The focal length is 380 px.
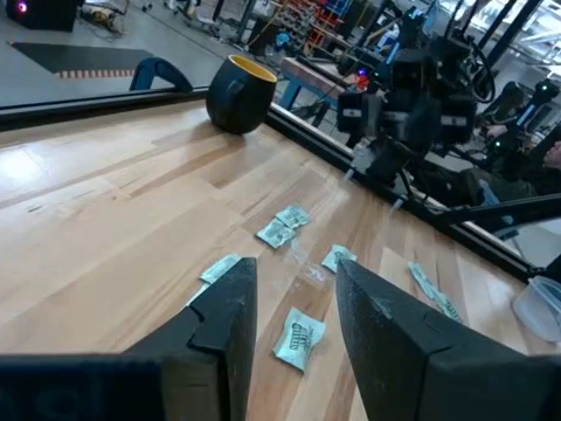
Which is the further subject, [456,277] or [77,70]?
[77,70]

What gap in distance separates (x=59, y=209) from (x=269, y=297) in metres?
0.198

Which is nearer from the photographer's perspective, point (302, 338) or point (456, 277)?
point (302, 338)

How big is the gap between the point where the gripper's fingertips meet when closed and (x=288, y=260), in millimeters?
304

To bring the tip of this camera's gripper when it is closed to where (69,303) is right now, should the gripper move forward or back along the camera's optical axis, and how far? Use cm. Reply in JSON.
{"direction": "forward", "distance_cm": 13.9}

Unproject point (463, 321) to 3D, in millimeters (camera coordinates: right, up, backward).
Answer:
(230, -139, -482)

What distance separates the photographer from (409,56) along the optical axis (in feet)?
1.726

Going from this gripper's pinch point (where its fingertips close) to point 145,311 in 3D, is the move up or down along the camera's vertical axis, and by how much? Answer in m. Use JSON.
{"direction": "down", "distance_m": 0.054}

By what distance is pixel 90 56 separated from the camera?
2749mm

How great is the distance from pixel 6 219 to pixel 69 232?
45 millimetres

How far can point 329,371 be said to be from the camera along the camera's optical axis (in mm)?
311

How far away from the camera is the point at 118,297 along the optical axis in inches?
10.69

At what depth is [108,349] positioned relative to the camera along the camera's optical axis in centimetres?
23.7

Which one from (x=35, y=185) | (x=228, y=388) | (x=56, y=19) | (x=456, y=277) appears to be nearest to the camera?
(x=228, y=388)

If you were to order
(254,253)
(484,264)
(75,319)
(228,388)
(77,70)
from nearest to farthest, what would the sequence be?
1. (228,388)
2. (75,319)
3. (254,253)
4. (484,264)
5. (77,70)

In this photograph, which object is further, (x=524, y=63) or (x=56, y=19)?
(x=524, y=63)

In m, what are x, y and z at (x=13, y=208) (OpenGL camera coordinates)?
(-0.212, 0.001, -0.291)

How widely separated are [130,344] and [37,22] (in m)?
3.295

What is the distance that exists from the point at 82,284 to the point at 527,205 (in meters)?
0.715

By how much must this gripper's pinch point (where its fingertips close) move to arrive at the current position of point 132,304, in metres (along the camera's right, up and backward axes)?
(-0.115, -0.049, -0.163)

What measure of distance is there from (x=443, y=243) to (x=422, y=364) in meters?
0.675

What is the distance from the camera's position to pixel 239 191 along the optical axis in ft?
1.586

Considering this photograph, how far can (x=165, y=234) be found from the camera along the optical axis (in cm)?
35.2

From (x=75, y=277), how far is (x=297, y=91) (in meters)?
1.375

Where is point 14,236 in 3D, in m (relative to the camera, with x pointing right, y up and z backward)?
(-0.197, -0.019, -0.271)

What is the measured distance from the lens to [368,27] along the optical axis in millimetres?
3334

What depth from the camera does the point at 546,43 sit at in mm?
3836
